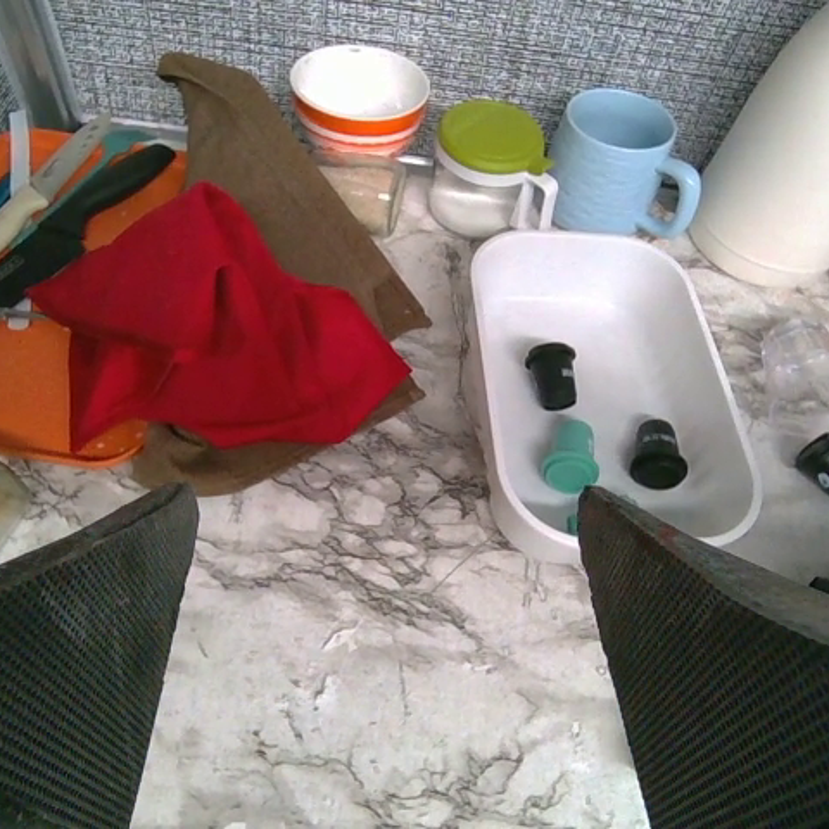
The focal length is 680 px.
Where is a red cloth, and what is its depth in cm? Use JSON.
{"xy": [211, 330], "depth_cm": 34.8}
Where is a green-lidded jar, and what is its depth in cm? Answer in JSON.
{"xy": [487, 164], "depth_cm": 51.2}
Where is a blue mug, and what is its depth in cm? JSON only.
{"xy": [617, 159], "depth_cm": 52.3}
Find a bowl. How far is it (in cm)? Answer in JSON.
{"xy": [360, 90], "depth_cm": 58.7}
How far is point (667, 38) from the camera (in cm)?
57.3
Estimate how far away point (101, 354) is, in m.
0.417
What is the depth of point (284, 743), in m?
0.362
